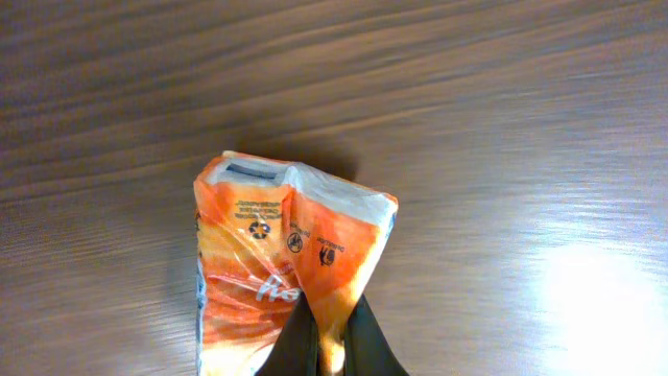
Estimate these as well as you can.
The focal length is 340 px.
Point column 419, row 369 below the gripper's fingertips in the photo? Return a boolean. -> true
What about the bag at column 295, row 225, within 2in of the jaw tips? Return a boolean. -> true
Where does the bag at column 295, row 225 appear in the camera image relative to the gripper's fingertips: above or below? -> above
